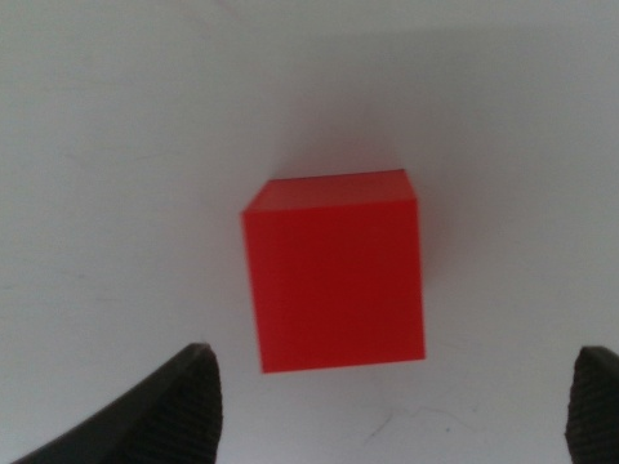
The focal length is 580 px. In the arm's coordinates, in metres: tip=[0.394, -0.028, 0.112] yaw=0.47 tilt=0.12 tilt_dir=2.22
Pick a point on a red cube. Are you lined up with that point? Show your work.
Red cube: at (334, 272)
Where the gripper would land: (391, 305)
Gap right in the picture ≈ -0.016 m
Gap up in the picture ≈ 0.009 m
Picture right, in the arm's axes = (cos(yaw), sin(yaw)) = (cos(0.47), sin(0.47)) = (0.892, 0.453)
Picture up, in the arm's axes = (-sin(yaw), cos(yaw)) = (-0.453, 0.892)
Move = gap right · picture right + gap up · picture up = -0.016 · (0.892, 0.453) + 0.009 · (-0.453, 0.892) = (-0.018, 0.001) m
Target = tip + move = (0.394, -0.028) + (-0.018, 0.001) = (0.376, -0.027) m
Distance to move = √((-0.018)² + 0.001²) = 0.018 m
Lined up (within 0.02 m)? 0.018 < 0.02, so yes
